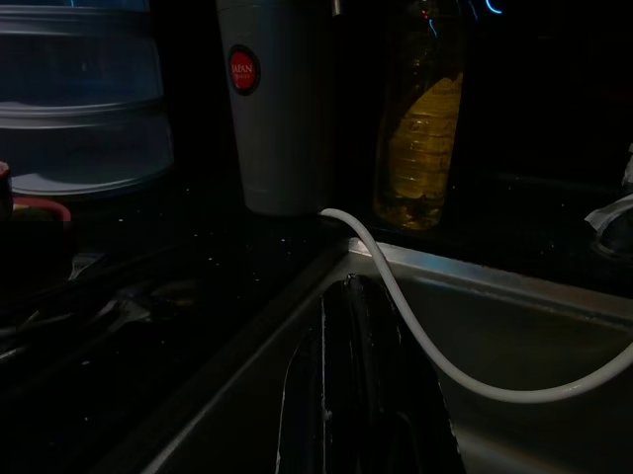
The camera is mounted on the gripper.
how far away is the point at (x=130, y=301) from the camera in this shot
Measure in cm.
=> 32.0
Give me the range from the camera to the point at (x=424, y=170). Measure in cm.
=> 43.0
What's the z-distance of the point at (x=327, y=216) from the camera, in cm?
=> 47.5
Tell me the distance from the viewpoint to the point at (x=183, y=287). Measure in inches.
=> 13.6
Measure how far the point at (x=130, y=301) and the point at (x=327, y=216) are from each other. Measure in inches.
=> 9.3
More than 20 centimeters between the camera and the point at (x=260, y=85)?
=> Yes.
